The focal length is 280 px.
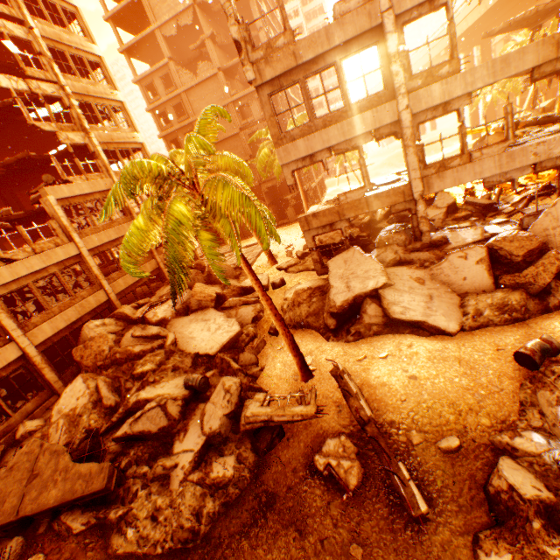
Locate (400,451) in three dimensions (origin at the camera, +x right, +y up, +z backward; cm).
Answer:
(265, -377, -618)

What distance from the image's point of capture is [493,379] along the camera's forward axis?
6.97 meters

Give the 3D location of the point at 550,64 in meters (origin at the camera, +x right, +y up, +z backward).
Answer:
(8.65, 6.89, -8.95)

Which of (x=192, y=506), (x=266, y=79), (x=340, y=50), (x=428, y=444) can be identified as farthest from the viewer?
(x=266, y=79)

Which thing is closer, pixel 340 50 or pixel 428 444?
pixel 428 444

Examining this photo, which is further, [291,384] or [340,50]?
[340,50]

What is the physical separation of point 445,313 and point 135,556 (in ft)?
34.7

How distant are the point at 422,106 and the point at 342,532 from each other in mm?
12661

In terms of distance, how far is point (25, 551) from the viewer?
22.9 feet

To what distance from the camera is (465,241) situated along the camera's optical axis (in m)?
11.6

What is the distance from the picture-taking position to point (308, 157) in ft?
38.3

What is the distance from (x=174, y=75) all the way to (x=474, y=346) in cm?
3890

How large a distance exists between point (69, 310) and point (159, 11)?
33877 millimetres

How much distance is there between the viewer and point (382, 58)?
980 cm

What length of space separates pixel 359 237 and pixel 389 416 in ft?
37.1

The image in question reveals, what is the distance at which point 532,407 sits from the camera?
6020 mm

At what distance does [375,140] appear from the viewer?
10.9 metres

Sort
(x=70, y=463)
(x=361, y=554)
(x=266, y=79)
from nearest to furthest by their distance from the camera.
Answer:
1. (x=361, y=554)
2. (x=70, y=463)
3. (x=266, y=79)

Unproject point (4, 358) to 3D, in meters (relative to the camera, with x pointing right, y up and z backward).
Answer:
(-11.52, -3.28, -11.72)

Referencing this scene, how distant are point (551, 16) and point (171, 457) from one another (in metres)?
30.3

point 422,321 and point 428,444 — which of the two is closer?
point 428,444

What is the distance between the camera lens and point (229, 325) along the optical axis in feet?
44.8

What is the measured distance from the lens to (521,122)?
13.9m
